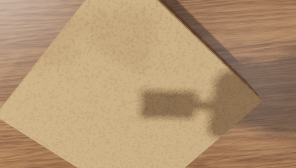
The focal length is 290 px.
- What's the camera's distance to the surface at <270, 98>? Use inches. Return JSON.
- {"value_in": 9.2}
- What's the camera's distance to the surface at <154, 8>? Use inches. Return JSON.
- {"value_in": 7.3}
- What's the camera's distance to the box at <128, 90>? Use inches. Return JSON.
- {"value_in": 8.1}
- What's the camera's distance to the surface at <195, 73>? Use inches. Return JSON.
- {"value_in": 8.0}
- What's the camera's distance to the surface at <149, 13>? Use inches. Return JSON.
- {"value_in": 7.3}
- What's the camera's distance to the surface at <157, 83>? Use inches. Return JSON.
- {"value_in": 8.1}
